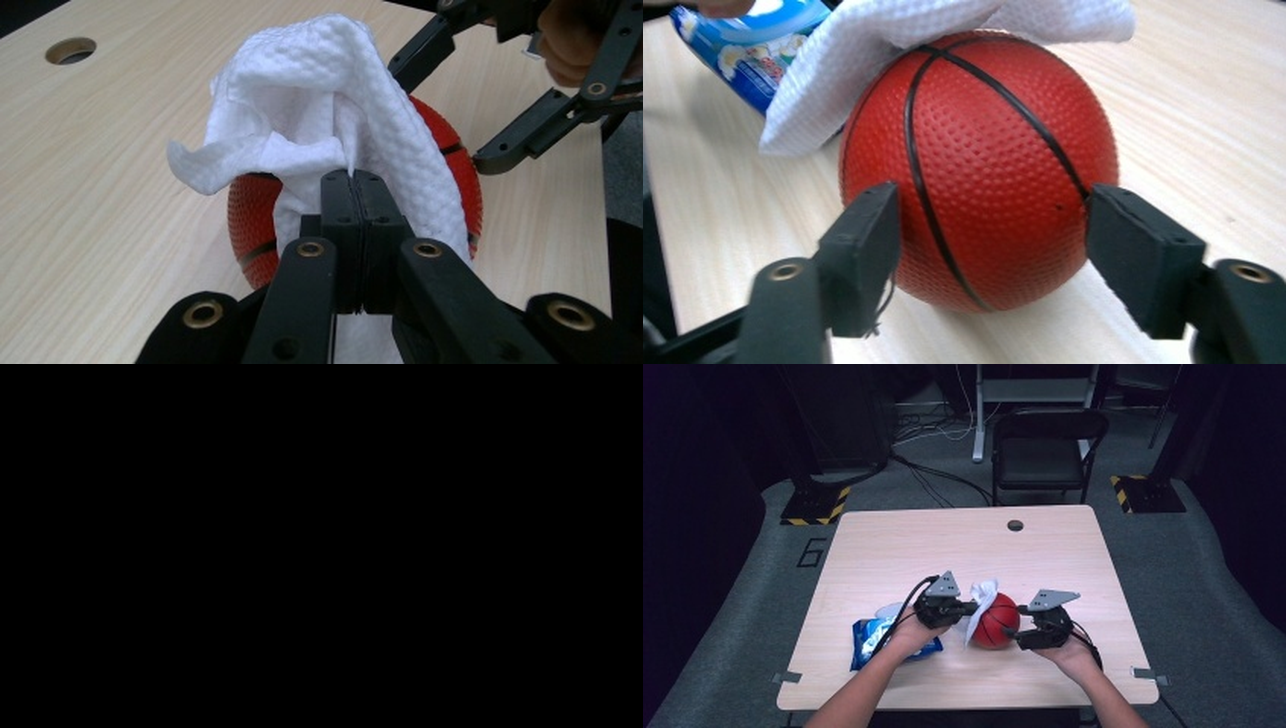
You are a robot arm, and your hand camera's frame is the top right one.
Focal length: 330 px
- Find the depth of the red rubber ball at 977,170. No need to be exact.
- About 90 mm
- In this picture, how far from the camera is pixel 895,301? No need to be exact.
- About 186 mm
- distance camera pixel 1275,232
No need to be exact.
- About 202 mm
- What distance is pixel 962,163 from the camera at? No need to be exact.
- About 90 mm
